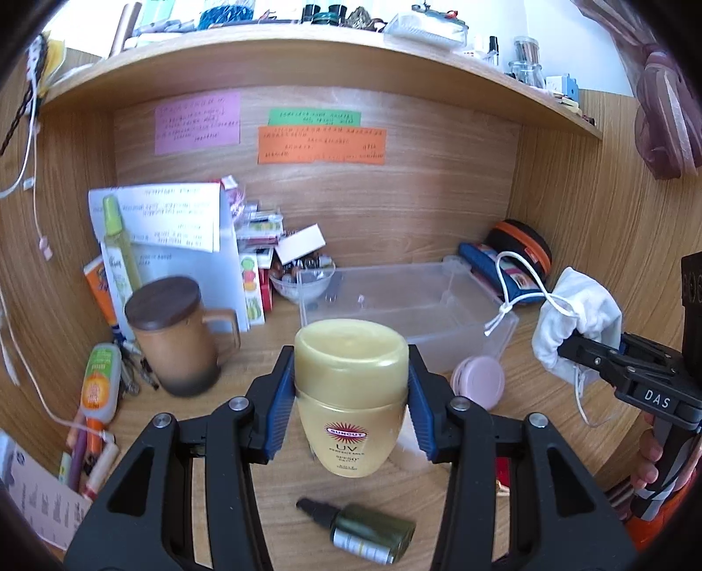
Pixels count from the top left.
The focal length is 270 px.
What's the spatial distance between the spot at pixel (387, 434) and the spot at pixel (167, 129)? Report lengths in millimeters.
In the real scene, the spot at pixel (387, 434) and the spot at pixel (167, 129) are separated by 471 millimetres, point to point.
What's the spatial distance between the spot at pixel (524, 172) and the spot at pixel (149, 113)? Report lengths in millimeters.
In the real scene, the spot at pixel (524, 172) and the spot at pixel (149, 113) are separated by 717 millimetres, point to point.
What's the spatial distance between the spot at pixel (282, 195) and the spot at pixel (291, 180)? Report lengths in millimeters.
In the real scene, the spot at pixel (282, 195) and the spot at pixel (291, 180) are separated by 29 millimetres, point to point.
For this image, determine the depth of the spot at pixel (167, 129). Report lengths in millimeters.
The distance from the camera to the spot at pixel (167, 129) is 296 millimetres.
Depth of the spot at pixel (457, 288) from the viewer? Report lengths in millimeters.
In camera coordinates, the spot at pixel (457, 288) has a depth of 416 millimetres.
